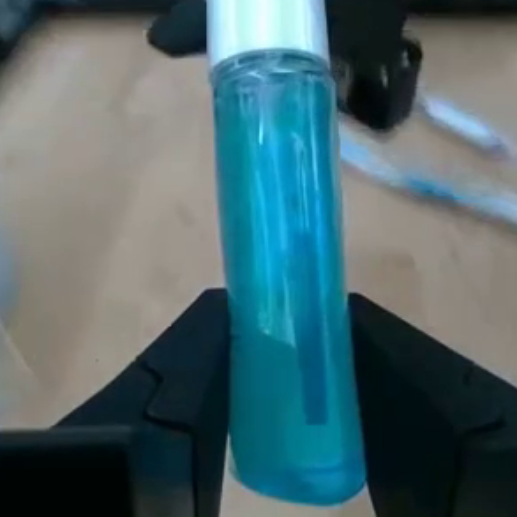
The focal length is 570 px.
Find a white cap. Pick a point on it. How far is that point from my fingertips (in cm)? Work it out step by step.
Where the fingertips would meet: pixel (285, 312), depth ≈ 11.0 cm
White cap: pixel (267, 7), depth ≈ 10.3 cm
Forward = object depth - fingertip depth = 10.3 - 11.0 = -0.7 cm
Right of the fingertips ≈ -0.4 cm
Down from the fingertips ≈ -5.6 cm
Distance = √(forward² + right² + down²) = √((-0.7)² + (-0.4)² + (-5.6)²) = 5.7 cm
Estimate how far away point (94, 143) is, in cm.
43.9
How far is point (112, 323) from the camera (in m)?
0.324
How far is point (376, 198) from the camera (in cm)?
37.7
